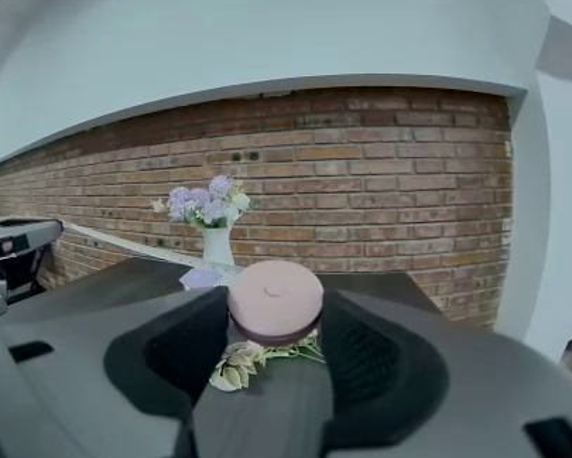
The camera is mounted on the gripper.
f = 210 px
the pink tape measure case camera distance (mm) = 105
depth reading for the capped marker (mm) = not in the image
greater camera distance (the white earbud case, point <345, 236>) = can't see any white earbud case
